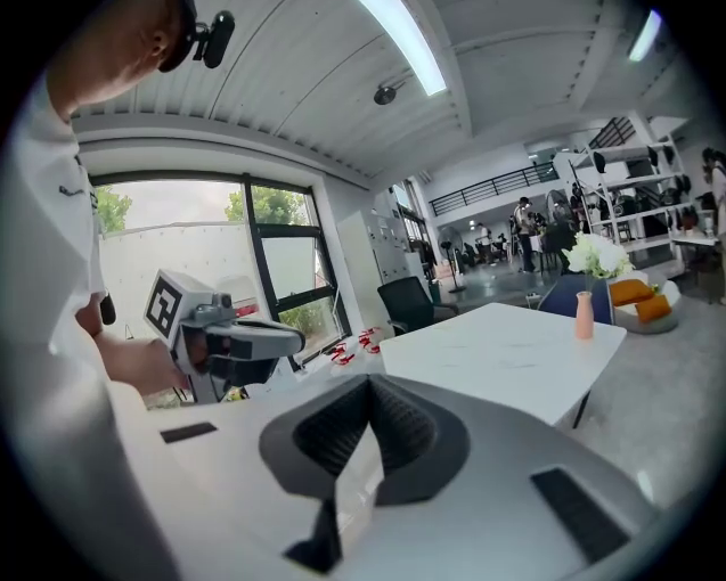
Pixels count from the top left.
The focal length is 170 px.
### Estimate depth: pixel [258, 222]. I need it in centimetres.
164.9

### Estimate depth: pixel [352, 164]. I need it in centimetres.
236.9

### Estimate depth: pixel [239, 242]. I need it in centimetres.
148.9

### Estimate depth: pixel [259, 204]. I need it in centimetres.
167.5

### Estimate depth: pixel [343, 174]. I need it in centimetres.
232.9

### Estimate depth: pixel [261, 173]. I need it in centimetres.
159.9

